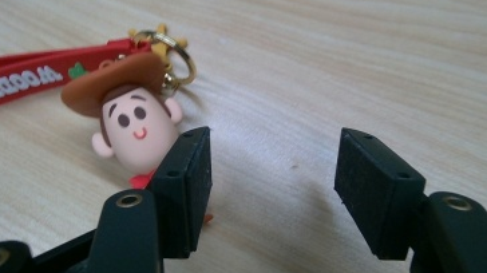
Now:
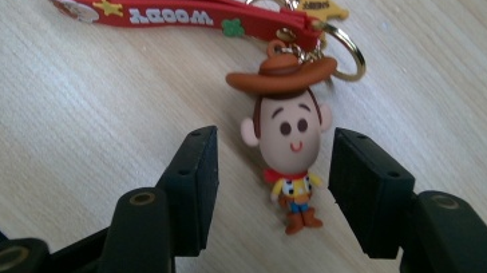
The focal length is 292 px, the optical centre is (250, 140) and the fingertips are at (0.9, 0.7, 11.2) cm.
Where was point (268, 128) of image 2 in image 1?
[110, 128]
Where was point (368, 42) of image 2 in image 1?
[213, 55]
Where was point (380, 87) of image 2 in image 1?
[234, 81]
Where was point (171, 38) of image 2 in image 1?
[34, 105]
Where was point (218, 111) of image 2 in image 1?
[85, 149]
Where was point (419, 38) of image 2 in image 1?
[255, 39]
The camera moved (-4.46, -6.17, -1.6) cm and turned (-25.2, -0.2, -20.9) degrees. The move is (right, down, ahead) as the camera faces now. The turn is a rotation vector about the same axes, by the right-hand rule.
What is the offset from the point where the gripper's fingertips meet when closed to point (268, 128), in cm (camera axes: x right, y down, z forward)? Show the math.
Match in image 1: (110, 128)
Lens distortion: small
Corrected for the turn = (110, 128) rotated by (25.2, 0.2, 20.9) degrees = (129, -71)
Disparity in y = -71 − 128 = -199 px
Pixels from centre = -71 − 140 = -211 px
Depth = (focal length × move down − pixels from centre × move ahead) / disparity = (292 × (-6.17) − (-211) × (-1.6)) / (-199) = (-1801.64 − 337.6) / (-199) = -2139.24 / (-199) = 10.7 cm
Right of the camera = (x − centre x) × depth / focal length = (268 − 250) × 10.7 / 292 = 0.7 cm
Down from the camera = (y − centre y) × depth / focal length = (128 − 140) × 10.7 / 292 = -0.4 cm
From the fingertips = (right, down, depth) − fingertips = (0.7, -0.4, 10.7) − (0.9, 0.7, 11.2) = (-0.2, -1.1, -0.5) cm
Would closing now pinch that exact spot? maybe
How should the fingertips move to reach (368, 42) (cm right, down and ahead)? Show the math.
Match in image 1: (213, 55)
Lens distortion: small
Corrected for the turn = (213, 55) rotated by (25.2, 0.2, 20.9) degrees = (274, -125)
Disparity in y = -125 − 42 = -167 px
Pixels from centre = -125 − 140 = -265 px
Depth = (focal length × move down − pixels from centre × move ahead) / disparity = (292 × (-6.17) − (-265) × (-1.6)) / (-167) = (-1801.64 − 424) / (-167) = -2225.64 / (-167) = 13.3 cm
Right of the camera = (x − centre x) × depth / focal length = (368 − 250) × 13.3 / 292 = 5.4 cm
Down from the camera = (y − centre y) × depth / focal length = (42 − 140) × 13.3 / 292 = -4.5 cm
From the fingertips = (right, down, depth) − fingertips = (5.4, -4.5, 13.3) − (0.9, 0.7, 11.2) = (4.5, -5.2, 2.1) cm
Would closing now pinch that exact spot? no
